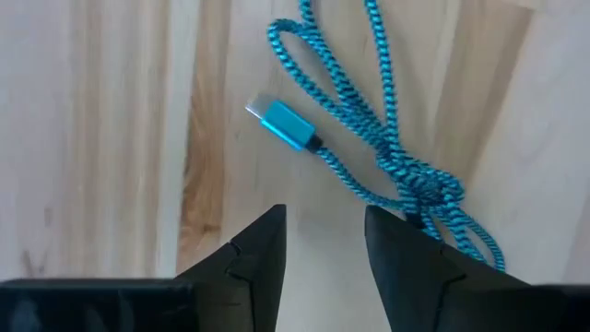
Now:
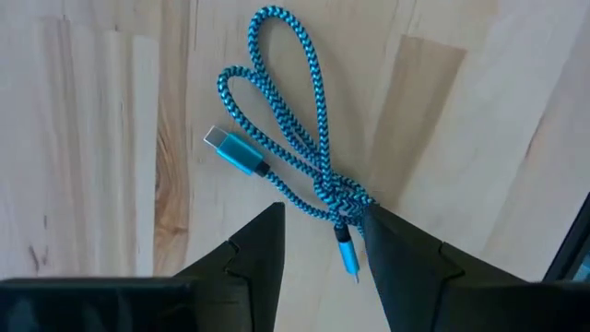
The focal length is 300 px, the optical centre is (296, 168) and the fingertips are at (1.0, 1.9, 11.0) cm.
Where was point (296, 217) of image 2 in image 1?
[352, 206]
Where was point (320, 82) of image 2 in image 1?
[383, 34]
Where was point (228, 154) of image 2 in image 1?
[274, 125]
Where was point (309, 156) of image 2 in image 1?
[369, 125]
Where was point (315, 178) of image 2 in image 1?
[380, 150]
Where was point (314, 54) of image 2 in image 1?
[375, 4]
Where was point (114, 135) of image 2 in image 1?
[140, 104]
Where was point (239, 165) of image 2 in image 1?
[287, 139]
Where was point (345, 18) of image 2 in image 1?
out of view
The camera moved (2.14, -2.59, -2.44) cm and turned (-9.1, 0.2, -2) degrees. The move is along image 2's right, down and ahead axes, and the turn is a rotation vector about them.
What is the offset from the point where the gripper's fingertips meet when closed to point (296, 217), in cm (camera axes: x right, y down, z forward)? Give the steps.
Same point in image 1: (352, 206)
Lens distortion: small
With the camera's turn undone = (352, 206) rotated by (9.1, -0.2, 2) degrees = (350, 160)
Parallax in y = 160 - 217 = -57 px
Pixels from centre = 160 - 168 = -8 px
Depth = (focal length · move down - pixels from centre · move ahead) / parallax = (300 · (-2.59) - (-8) · (-2.44)) / (-57) = (-777 - 19.52) / (-57) = -796.52 / (-57) = 14.0 cm
Right of the camera = (x - centre x) · depth / focal length = (296 - 296) · 14.0 / 300 = 0.0 cm
Down from the camera = (y - centre y) · depth / focal length = (217 - 168) · 14.0 / 300 = 2.3 cm
From the fingertips = (right, down, depth) - fingertips = (0.0, 2.3, 14.0) - (1.0, 1.9, 11.0) = (-1.0, 0.4, 3.0) cm
Between the fingers? no
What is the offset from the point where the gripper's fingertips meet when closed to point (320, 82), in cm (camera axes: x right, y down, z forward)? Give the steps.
Same point in image 1: (383, 34)
Lens distortion: small
With the camera's turn undone = (383, 34) rotated by (9.1, -0.2, 2) degrees = (396, -24)
Parallax in y = -24 - 82 = -106 px
Pixels from centre = -24 - 168 = -192 px
Depth = (focal length · move down - pixels from centre · move ahead) / parallax = (300 · (-2.59) - (-192) · (-2.44)) / (-106) = (-777 - 468.48) / (-106) = -1245.48 / (-106) = 11.7 cm
Right of the camera = (x - centre x) · depth / focal length = (320 - 296) · 11.7 / 300 = 0.9 cm
Down from the camera = (y - centre y) · depth / focal length = (82 - 168) · 11.7 / 300 = -3.4 cm
From the fingertips = (right, down, depth) - fingertips = (0.9, -3.4, 11.7) - (1.0, 1.9, 11.0) = (-0.1, -5.3, 0.7) cm
Between the fingers? no
